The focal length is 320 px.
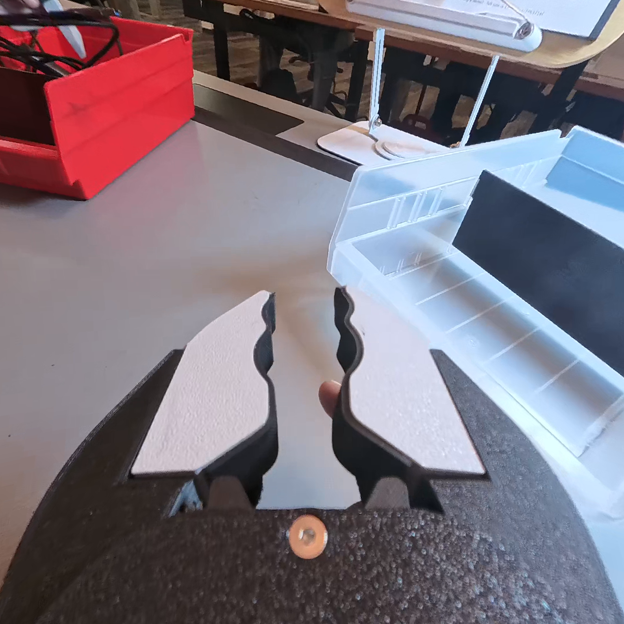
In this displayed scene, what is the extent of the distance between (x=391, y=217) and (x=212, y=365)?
0.667 ft

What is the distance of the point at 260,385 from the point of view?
0.267 ft

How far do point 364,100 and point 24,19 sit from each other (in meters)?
3.335

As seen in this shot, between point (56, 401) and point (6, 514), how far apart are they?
58 millimetres

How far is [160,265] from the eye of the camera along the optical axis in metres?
0.273

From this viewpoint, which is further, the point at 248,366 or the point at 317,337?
the point at 317,337

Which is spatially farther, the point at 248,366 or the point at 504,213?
the point at 504,213

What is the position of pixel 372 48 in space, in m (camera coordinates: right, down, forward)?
(0.633, -2.772, 3.365)

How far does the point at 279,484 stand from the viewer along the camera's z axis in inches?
6.71

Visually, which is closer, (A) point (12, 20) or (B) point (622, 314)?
(B) point (622, 314)

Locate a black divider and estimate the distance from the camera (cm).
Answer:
(584,284), 23.6 cm

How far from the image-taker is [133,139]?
0.362 m

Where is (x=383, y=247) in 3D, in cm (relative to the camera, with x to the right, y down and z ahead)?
(5.9, -5.3, 26.4)

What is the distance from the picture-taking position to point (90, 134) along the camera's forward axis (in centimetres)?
29.6

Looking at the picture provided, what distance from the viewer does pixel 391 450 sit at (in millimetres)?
66

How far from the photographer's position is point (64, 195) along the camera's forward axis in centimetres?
32.3

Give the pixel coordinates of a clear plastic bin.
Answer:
(503, 324)

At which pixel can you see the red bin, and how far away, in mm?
(114,100), 314 mm

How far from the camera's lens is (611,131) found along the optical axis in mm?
1352

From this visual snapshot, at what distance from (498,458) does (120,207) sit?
14.62 inches

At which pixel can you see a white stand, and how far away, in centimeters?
(372,141), 50.1 centimeters
